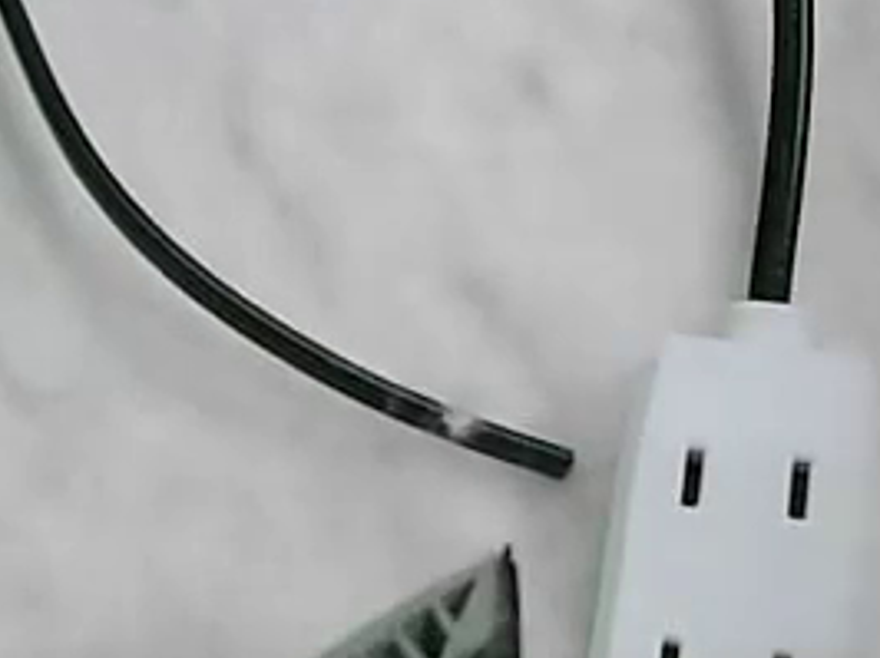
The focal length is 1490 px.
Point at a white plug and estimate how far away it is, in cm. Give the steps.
Position in the image: (726, 653)
Edges: (608, 533), (859, 552)
Size in the image = sqrt((859 - 608)**2 + (552 - 533)**2) = 252 px
Actual size ~ 2.8 cm
Depth = focal length * actual size / size in the image = 1490 * 2.8 / 252 = 16.6 cm
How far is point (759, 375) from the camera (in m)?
0.172
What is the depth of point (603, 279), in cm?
19.7
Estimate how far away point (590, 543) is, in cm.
18.5
